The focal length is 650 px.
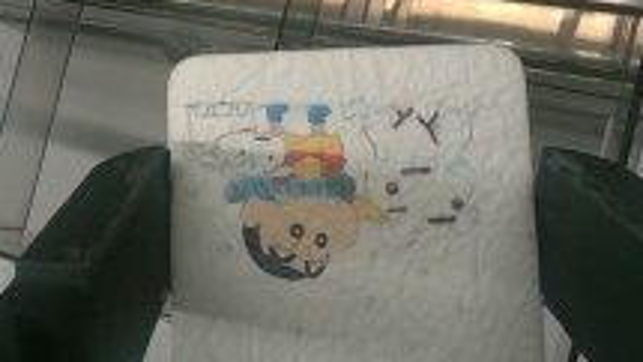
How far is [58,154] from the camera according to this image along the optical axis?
26.5 cm

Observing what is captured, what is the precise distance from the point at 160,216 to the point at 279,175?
1.6 centimetres

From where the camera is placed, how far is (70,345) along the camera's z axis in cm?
6.4

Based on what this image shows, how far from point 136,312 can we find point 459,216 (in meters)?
0.043

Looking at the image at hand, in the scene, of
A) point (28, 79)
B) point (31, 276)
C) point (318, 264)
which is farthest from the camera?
point (28, 79)

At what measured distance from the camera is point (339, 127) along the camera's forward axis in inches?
3.39

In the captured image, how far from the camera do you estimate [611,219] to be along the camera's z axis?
75 millimetres

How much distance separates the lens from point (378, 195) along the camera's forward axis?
86mm

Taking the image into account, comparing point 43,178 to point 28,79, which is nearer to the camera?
point 28,79

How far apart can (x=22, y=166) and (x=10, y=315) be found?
0.398ft

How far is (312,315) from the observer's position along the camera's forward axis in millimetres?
85

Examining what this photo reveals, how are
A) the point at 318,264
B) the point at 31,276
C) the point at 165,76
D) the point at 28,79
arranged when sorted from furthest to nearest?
1. the point at 165,76
2. the point at 28,79
3. the point at 318,264
4. the point at 31,276

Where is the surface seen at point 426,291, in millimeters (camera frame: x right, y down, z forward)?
(14, 14, 86)

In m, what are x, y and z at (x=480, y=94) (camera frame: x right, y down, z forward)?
(0.021, -0.012, 0.087)

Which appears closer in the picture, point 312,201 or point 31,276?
point 31,276

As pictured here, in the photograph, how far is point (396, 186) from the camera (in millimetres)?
86

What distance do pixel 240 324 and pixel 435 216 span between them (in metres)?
0.029

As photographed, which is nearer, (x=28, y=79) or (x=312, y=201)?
(x=312, y=201)

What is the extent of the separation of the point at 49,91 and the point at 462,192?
134 millimetres

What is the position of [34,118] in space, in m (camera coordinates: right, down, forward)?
(-0.079, -0.017, 0.175)

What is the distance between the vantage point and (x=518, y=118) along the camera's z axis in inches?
3.45

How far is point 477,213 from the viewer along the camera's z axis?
0.285 feet
